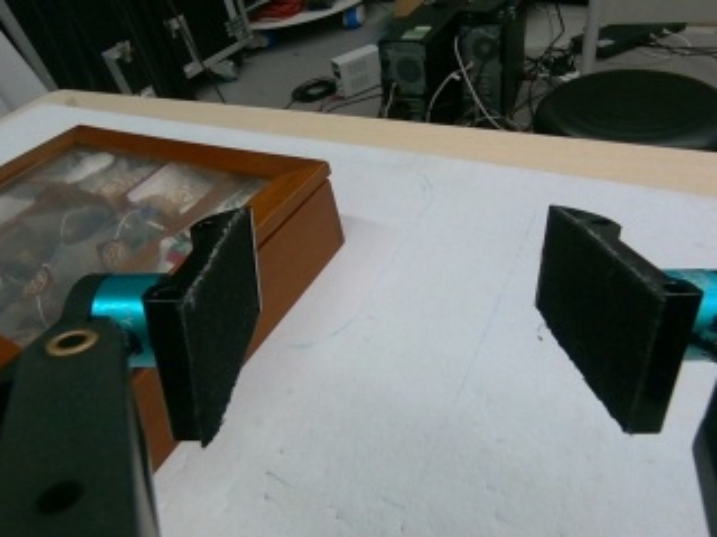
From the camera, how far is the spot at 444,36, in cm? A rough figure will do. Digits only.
153
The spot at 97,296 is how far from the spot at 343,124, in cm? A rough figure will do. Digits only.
44
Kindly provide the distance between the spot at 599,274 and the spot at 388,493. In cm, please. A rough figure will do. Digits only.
16
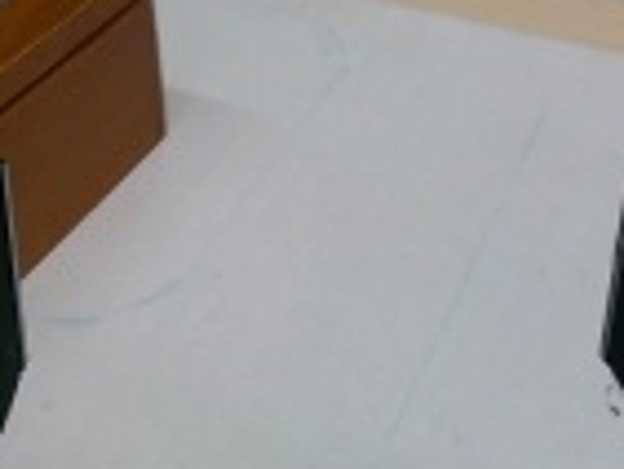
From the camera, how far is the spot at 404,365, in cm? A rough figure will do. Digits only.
25
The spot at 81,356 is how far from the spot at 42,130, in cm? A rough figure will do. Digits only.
6
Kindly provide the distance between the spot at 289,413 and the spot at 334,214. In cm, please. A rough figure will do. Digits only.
8
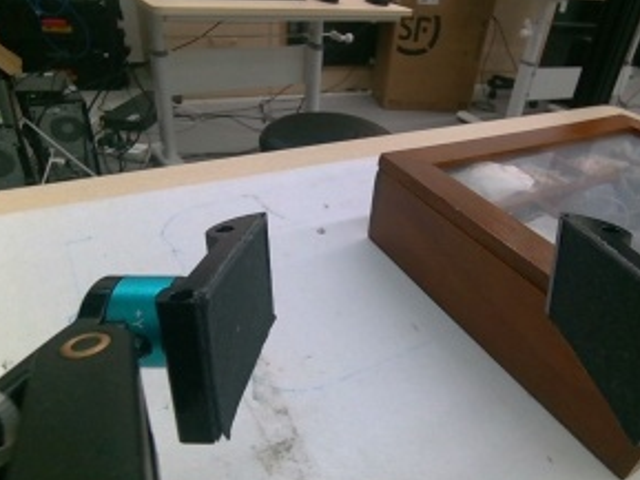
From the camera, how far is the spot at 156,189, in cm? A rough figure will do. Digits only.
39
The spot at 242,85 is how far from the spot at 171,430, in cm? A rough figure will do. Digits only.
175
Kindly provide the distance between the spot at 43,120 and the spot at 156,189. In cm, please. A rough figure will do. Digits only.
126
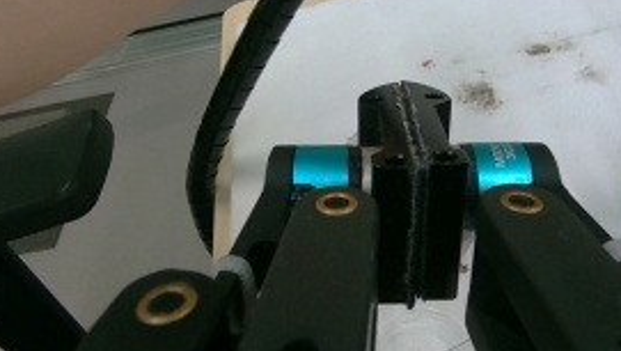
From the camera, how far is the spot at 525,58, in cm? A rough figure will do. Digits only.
33
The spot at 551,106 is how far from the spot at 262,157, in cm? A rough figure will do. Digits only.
19
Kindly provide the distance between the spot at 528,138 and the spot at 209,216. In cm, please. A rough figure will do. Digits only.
20
